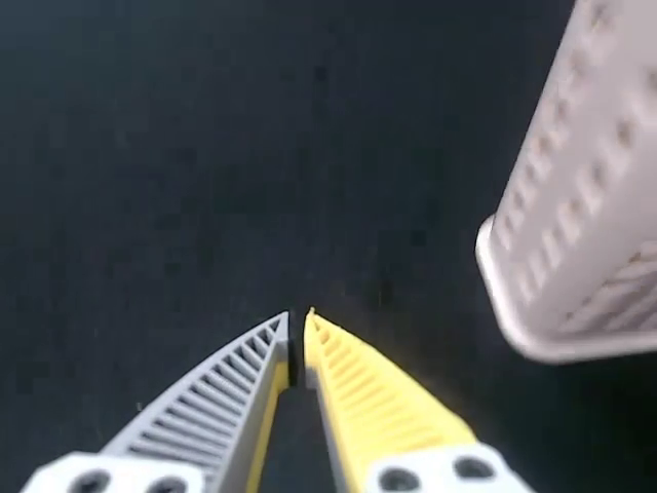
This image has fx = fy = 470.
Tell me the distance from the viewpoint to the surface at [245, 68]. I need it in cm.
31.9cm.
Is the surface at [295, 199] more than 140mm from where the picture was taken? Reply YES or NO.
YES.
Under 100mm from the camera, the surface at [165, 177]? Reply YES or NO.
NO.
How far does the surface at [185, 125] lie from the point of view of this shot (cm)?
29.1cm.
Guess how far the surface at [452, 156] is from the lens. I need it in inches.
10.2in.
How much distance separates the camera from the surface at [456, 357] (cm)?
19.8cm.
